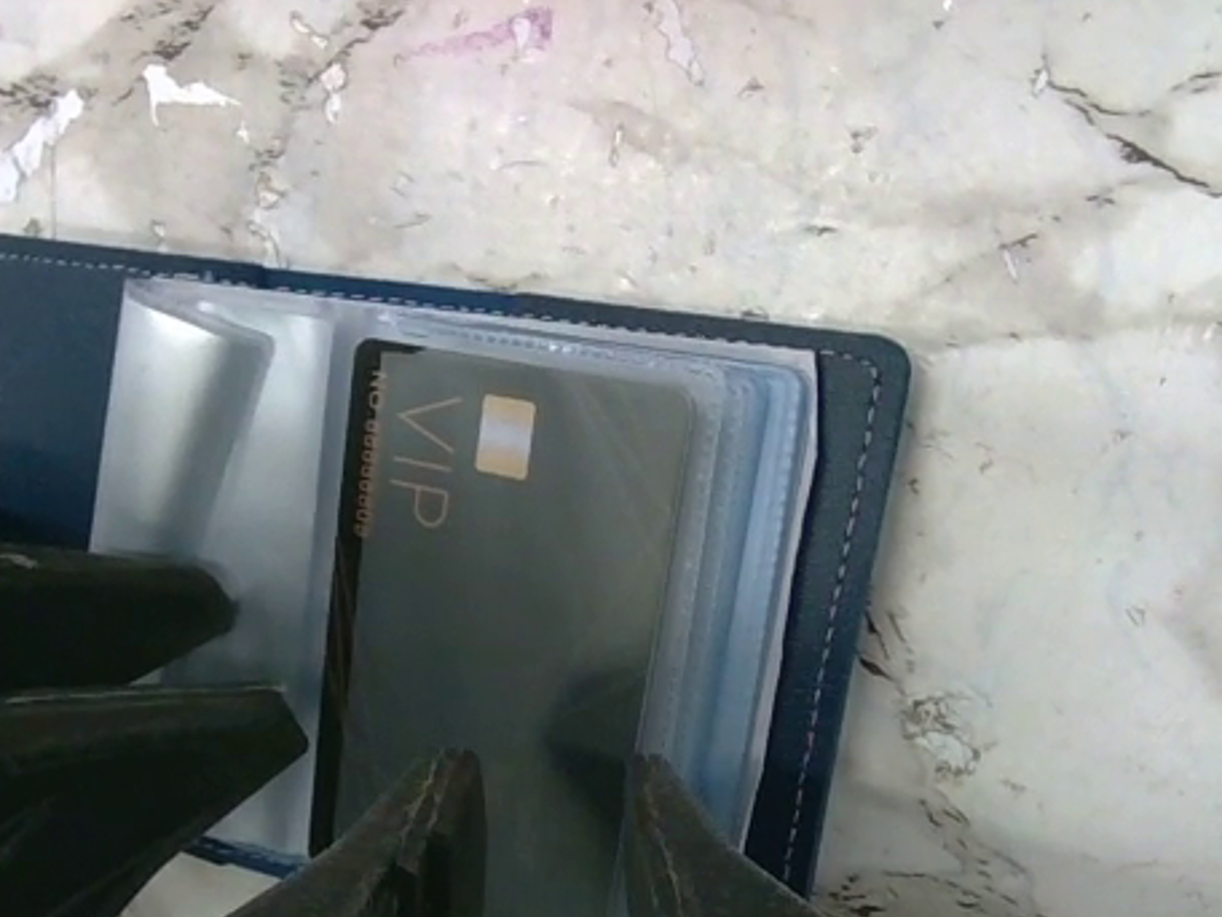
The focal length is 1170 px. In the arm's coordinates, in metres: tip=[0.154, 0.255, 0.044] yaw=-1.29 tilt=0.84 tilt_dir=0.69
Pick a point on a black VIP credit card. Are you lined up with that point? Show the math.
Black VIP credit card: pixel (515, 462)
Spot straight below the gripper: (626, 740)
Offset right in the image ~ -0.017 m
Offset up in the image ~ 0.041 m
Image right, in the arm's axes = (cos(yaw), sin(yaw)) = (cos(-1.29), sin(-1.29)) = (0.277, -0.961)
Image up, in the arm's axes = (-sin(yaw), cos(yaw)) = (0.961, 0.277)
Move = offset right * image right + offset up * image up = -0.017 * (0.277, -0.961) + 0.041 * (0.961, 0.277) = (0.035, 0.028) m
Target = tip + move = (0.154, 0.255) + (0.035, 0.028) = (0.189, 0.283) m
Length of the move = sqrt(0.035**2 + 0.028**2) = 0.045 m
Lined up (within 0.02 m)? 0.045 >= 0.02, so no
